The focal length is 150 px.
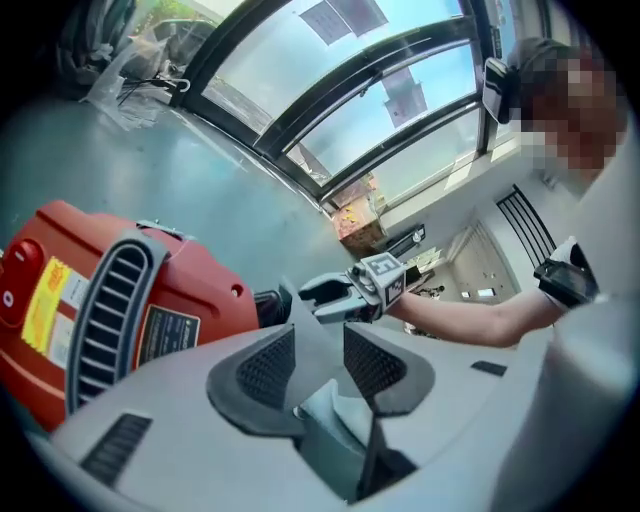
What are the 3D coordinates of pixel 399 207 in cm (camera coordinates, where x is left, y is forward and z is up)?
(-113.4, 195.9, 68.6)

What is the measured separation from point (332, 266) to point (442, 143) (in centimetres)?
188.4

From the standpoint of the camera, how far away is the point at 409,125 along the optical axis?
1.00m

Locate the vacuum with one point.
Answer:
[101, 311]

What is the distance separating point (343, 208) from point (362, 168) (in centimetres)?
50.2

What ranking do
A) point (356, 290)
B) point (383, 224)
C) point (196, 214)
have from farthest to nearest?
point (383, 224), point (196, 214), point (356, 290)

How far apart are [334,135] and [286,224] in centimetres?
88.2

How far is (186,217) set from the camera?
1.502 ft

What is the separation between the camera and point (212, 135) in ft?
2.37

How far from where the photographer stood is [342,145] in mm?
1168

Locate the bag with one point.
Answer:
(301,325)

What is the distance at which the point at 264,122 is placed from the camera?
871mm

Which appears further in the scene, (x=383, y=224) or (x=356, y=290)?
(x=383, y=224)

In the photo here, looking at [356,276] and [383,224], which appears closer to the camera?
[356,276]

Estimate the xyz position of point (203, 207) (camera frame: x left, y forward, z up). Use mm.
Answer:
(494, 534, 204)

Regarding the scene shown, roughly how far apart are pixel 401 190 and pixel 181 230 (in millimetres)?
2250

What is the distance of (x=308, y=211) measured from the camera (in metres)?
1.34

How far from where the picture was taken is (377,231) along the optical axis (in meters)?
1.65

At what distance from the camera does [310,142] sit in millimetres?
1098
